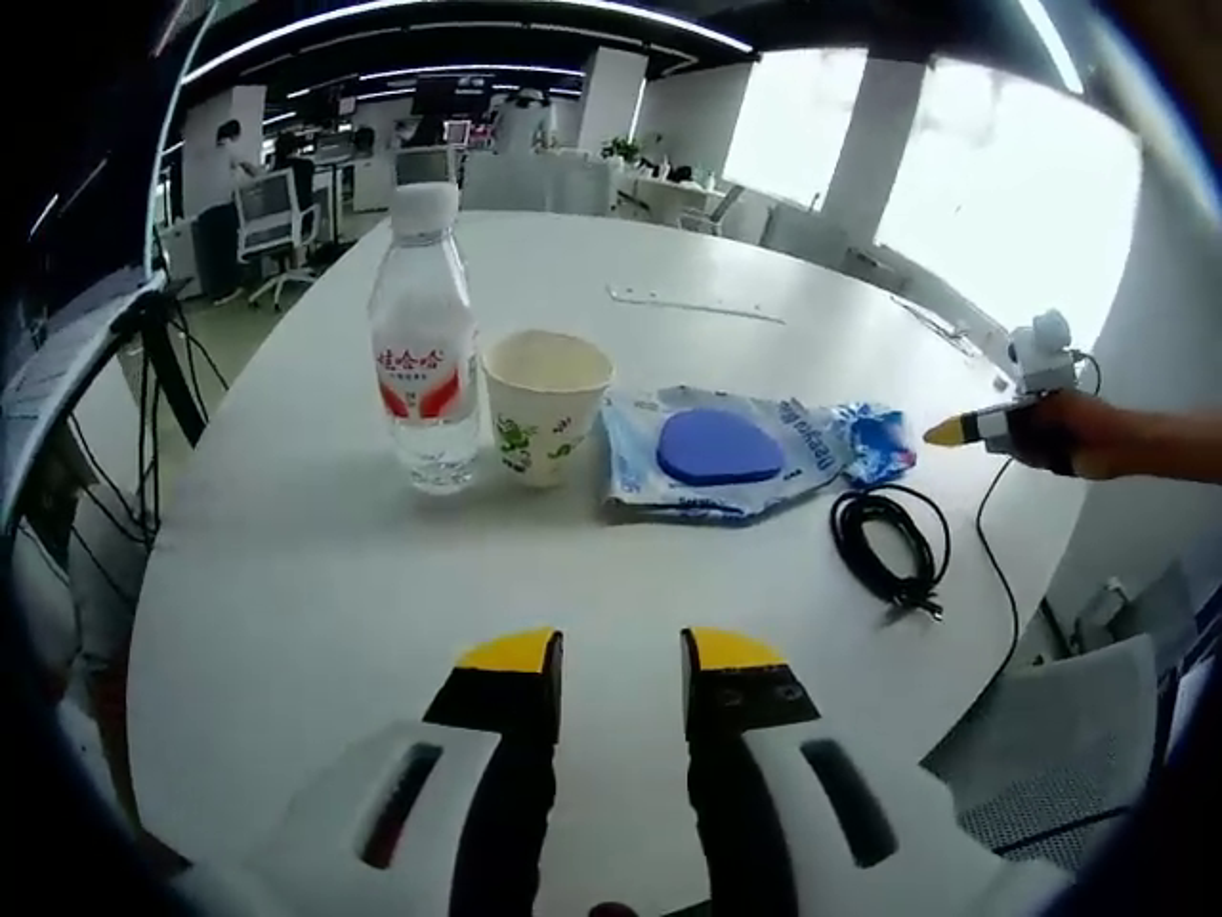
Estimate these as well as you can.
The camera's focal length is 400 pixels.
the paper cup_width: 6.3 cm.
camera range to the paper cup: 20.1 cm.
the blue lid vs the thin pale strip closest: The blue lid.
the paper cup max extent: 9.0 cm.
